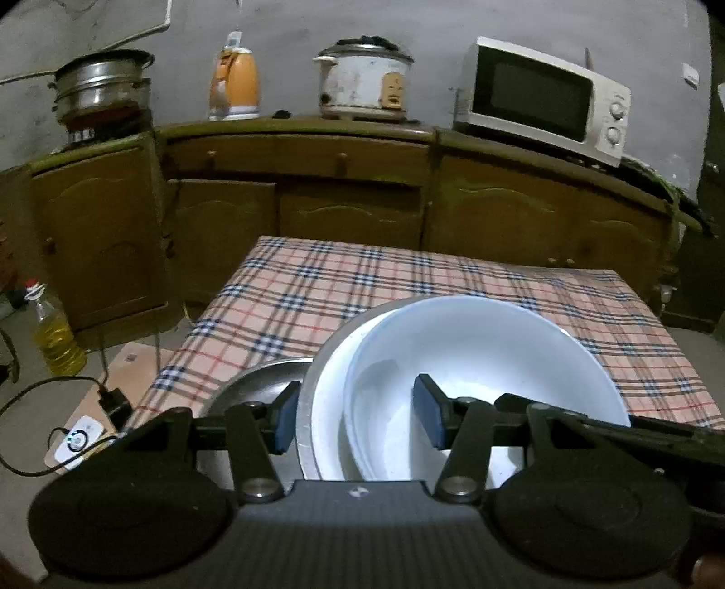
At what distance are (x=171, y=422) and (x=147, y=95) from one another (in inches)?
61.70

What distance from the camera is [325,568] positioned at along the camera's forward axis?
0.130ft

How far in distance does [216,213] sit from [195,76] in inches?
31.90

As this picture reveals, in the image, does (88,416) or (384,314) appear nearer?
(384,314)

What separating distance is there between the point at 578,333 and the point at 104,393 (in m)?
0.74

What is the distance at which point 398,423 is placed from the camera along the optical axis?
5.87 inches

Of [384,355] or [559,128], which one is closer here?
[384,355]

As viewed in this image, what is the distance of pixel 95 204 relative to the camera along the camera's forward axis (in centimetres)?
72.9

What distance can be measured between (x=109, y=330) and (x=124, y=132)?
666 mm

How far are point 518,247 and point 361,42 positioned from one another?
2.347 ft

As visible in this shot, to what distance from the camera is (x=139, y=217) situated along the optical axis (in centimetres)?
84.6

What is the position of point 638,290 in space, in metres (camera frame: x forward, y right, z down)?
(0.788, 0.857, -0.059)

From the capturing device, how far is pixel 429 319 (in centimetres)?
16.6

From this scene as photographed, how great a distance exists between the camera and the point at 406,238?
2.800 feet

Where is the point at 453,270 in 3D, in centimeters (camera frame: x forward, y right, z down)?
(64.7, 18.0, -7.7)

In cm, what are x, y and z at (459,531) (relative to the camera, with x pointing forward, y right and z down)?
(4.7, 1.7, 3.8)

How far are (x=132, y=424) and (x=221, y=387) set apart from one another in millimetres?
112

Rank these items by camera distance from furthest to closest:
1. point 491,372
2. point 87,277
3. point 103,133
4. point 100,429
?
point 87,277, point 103,133, point 100,429, point 491,372

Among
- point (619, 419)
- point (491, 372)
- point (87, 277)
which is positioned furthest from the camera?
point (87, 277)

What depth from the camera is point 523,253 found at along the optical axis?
808 mm

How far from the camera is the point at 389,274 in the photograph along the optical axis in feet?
2.02

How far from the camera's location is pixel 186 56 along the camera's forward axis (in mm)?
1012

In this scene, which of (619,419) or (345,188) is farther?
(345,188)
